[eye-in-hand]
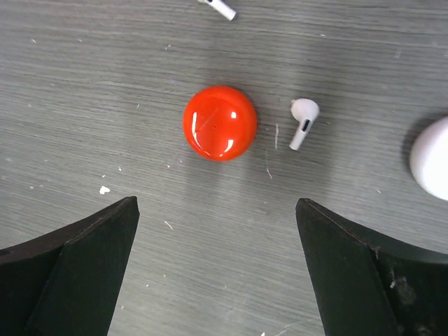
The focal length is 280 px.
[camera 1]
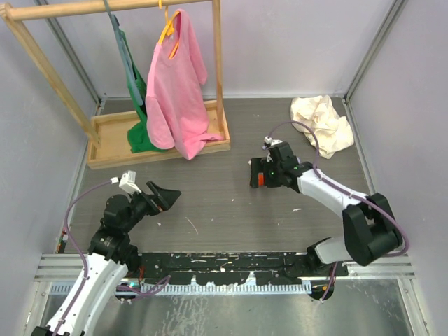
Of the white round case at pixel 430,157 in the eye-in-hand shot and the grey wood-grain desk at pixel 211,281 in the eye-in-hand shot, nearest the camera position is the white round case.
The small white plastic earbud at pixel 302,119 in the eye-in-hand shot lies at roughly 16.8 cm from the camera.
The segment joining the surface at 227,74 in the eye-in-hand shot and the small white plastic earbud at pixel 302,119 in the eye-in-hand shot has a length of 5.9 cm.
